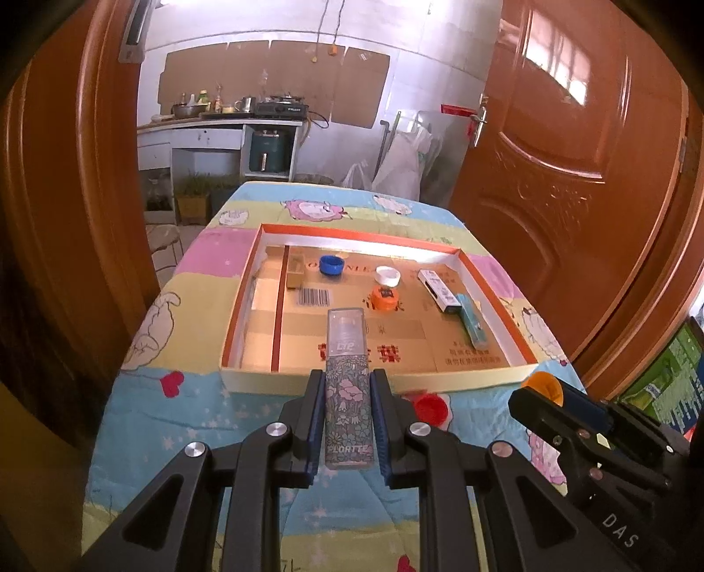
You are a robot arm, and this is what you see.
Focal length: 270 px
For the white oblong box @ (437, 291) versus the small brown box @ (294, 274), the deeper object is the white oblong box.
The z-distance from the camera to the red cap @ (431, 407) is 0.206 m.
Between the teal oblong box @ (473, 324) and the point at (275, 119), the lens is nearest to the teal oblong box @ (473, 324).
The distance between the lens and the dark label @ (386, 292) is 0.293 m.
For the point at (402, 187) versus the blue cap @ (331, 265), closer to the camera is the blue cap @ (331, 265).
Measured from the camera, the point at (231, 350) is 0.196 m away.
